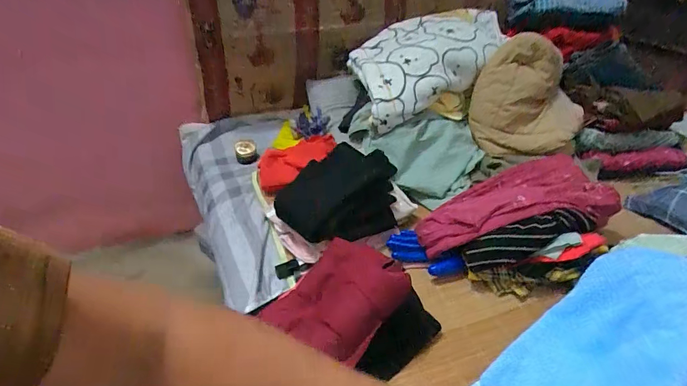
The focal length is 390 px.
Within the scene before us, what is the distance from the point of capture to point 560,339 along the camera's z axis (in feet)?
1.915

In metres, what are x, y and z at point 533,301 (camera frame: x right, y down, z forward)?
(0.327, 0.187, 0.663)

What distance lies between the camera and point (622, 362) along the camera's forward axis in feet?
1.759

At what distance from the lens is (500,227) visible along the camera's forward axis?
67.4 centimetres

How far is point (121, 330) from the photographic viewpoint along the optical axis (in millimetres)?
243

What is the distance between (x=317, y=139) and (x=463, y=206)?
0.396 m

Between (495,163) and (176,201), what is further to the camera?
(176,201)

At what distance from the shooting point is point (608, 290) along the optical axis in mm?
606

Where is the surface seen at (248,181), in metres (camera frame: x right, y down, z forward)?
(-0.220, -0.028, 0.889)

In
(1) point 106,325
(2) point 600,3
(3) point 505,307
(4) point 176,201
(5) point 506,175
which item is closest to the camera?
(1) point 106,325

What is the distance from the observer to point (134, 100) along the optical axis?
3.985ft

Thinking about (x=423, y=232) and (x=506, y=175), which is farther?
(x=506, y=175)

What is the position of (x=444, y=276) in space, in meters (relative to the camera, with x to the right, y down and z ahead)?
(0.184, 0.151, 0.700)

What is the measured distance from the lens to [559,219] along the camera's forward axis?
2.224 feet

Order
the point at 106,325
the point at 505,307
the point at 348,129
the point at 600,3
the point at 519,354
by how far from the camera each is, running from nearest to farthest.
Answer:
the point at 106,325, the point at 519,354, the point at 505,307, the point at 348,129, the point at 600,3

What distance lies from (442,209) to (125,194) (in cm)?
131.6

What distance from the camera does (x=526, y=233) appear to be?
2.190 ft

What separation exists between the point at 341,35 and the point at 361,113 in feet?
1.024

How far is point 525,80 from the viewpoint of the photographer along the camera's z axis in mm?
917

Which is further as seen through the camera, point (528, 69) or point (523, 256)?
point (528, 69)

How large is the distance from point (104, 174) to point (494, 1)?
1.542 meters

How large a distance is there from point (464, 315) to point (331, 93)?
63.9cm

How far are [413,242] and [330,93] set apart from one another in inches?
19.12
